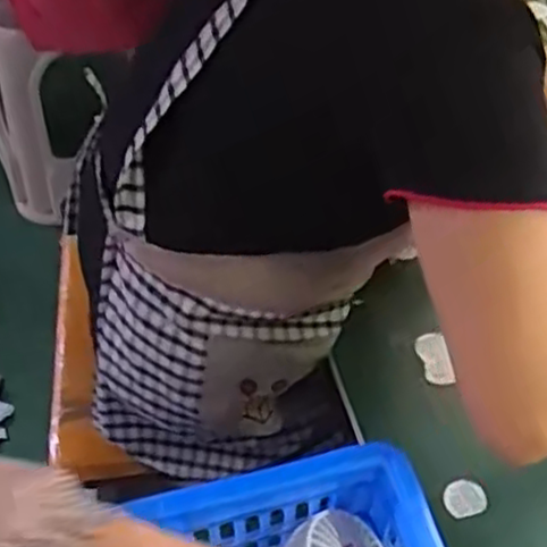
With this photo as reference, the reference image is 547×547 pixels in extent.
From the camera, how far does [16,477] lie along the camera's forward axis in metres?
0.35

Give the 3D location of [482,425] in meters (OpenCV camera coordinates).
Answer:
(0.146, 0.106, 0.540)

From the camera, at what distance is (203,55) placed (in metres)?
0.58

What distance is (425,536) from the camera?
0.56 metres

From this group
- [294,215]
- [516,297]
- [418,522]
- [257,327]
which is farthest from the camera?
[257,327]

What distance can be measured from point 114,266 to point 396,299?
0.26 m

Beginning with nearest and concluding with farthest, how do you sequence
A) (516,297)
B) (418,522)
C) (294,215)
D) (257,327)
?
(516,297) < (418,522) < (294,215) < (257,327)

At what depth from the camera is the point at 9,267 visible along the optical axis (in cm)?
152.8

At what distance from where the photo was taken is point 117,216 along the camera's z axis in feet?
2.17

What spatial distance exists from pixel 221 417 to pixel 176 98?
0.968ft

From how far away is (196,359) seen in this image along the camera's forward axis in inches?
27.45

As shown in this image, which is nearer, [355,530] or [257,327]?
[355,530]

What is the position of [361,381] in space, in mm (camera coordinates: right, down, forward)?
(80, 99, 712)

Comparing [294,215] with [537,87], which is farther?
[294,215]

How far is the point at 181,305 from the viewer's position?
2.226 ft

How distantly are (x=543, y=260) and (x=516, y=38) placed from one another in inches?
5.67

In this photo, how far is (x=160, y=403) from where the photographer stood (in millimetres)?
741

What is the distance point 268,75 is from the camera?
59.6 cm

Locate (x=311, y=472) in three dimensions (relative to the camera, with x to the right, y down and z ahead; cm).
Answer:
(2.8, 14.2, 55.9)

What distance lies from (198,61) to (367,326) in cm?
28.5

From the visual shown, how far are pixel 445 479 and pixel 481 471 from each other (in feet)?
0.10

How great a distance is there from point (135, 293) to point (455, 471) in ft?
1.03
